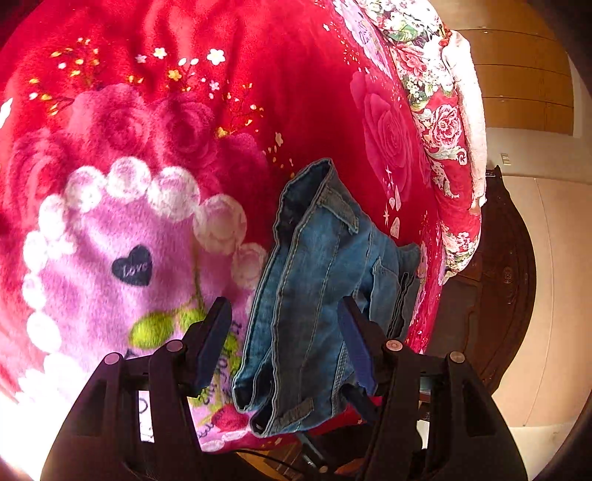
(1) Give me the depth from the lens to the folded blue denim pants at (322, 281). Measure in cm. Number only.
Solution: 15.1
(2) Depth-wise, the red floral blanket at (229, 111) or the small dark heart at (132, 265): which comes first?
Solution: small dark heart
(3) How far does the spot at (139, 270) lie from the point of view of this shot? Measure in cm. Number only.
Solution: 8.7
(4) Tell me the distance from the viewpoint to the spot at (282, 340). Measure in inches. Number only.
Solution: 5.0
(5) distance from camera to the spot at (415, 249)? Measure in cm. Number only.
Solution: 35.8
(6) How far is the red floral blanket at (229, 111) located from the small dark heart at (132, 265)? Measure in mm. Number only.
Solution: 103
